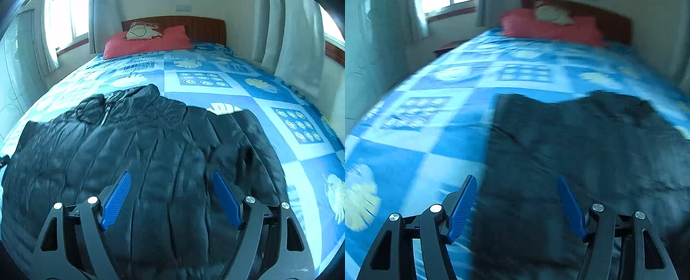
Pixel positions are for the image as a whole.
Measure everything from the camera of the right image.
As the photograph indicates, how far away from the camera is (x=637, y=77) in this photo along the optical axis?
476mm

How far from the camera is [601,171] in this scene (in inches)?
5.86

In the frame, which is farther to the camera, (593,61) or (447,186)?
(593,61)

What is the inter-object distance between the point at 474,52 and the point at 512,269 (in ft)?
2.494

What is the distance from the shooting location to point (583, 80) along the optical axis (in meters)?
0.389

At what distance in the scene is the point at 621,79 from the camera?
43.0 cm

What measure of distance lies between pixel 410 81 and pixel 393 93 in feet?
0.246

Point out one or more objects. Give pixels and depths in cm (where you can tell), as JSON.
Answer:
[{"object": "jacket", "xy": [590, 161], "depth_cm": 15.9}, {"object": "wall", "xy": [351, 70]}]

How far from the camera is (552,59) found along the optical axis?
52.1 centimetres

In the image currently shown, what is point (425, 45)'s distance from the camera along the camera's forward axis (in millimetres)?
1386

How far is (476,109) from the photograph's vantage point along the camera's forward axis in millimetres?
279

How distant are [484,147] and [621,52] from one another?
1269 millimetres

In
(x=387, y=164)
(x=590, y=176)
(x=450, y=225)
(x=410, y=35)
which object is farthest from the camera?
(x=410, y=35)

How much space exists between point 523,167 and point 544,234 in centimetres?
7.2

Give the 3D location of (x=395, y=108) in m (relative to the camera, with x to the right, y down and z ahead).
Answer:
(-0.309, -0.078, 0.293)

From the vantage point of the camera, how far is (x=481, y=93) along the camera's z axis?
12.85 inches

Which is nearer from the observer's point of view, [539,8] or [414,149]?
[414,149]

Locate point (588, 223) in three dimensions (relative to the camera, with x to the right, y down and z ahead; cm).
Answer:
(3.6, 4.3, 6.4)
